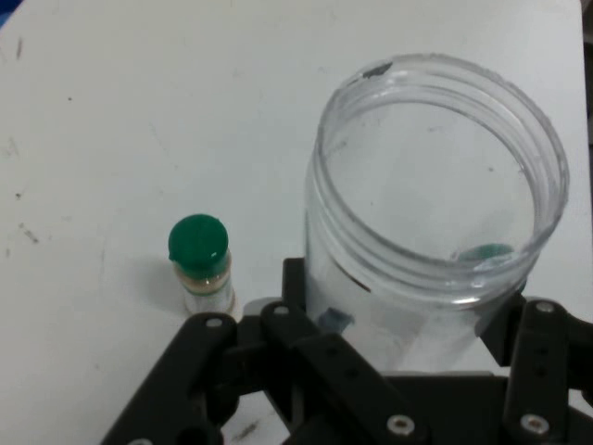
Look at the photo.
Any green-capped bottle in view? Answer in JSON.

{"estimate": true}

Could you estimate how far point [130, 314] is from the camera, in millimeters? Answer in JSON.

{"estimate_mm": 421}

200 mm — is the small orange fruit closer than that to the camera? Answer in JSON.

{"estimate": null}

